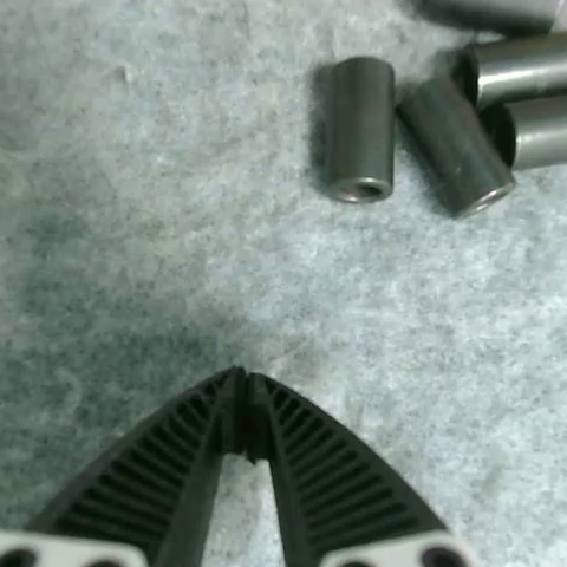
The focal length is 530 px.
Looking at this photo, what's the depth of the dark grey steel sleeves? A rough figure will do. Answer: 5 inches
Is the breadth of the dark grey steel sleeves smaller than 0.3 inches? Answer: No
